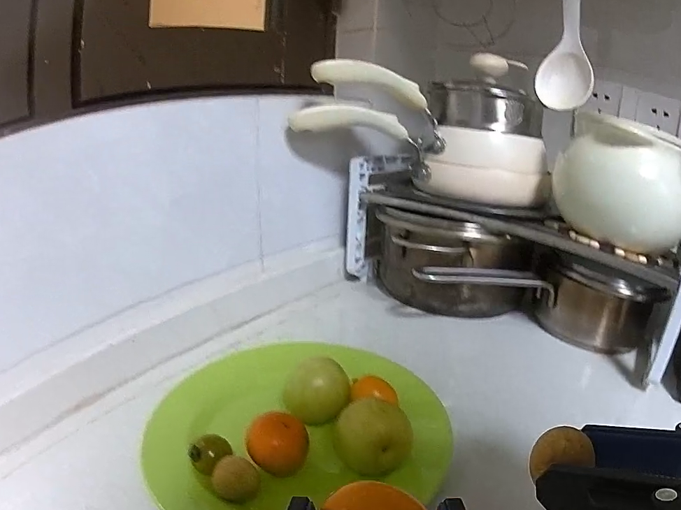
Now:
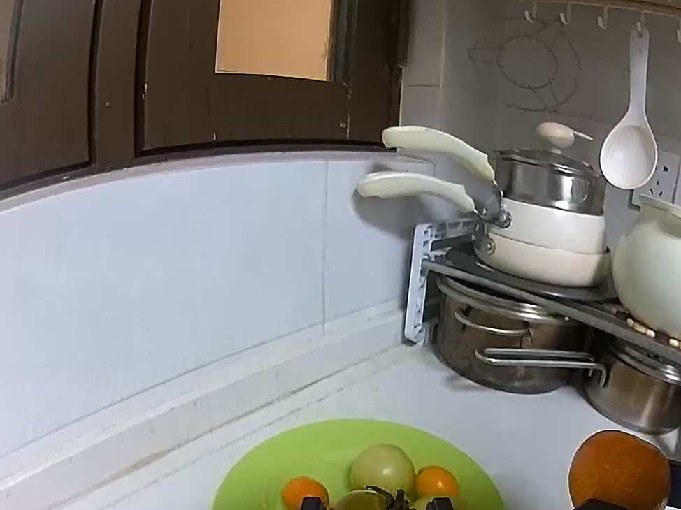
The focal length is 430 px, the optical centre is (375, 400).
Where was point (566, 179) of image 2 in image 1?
[500, 102]
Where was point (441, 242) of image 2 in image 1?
[379, 176]
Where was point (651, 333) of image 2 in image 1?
[596, 244]
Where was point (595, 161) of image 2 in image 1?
[530, 87]
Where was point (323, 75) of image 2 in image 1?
[258, 25]
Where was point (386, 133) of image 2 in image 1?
[314, 67]
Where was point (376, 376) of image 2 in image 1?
[318, 309]
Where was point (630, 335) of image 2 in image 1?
[573, 247]
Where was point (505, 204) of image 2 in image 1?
[439, 130]
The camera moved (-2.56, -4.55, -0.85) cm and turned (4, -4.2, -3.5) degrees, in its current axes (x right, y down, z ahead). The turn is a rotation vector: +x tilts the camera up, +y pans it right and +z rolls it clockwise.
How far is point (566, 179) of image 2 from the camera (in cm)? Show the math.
Same point in image 1: (500, 102)
Lens distortion: too large to triangulate
Estimated depth ≈ 38.5 cm
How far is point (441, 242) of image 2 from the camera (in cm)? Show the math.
Same point in image 1: (379, 176)
Lens distortion: too large to triangulate
Estimated depth ≈ 50.8 cm
